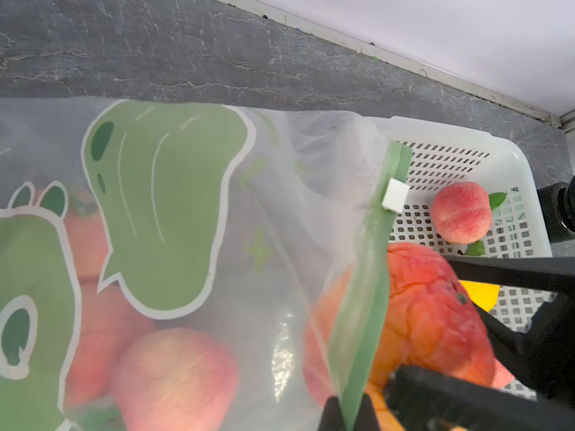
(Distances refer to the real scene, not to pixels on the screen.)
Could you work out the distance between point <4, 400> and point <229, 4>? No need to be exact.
Approximately 39 cm.
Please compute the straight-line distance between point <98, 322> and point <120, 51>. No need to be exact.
Approximately 25 cm.
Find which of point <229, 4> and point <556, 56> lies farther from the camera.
Point <556, 56>.
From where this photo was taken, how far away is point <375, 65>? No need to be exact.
Approximately 45 cm.
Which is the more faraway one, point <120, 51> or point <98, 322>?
Point <120, 51>.
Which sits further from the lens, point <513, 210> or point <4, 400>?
Point <513, 210>.
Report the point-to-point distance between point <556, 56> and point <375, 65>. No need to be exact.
Approximately 32 cm.
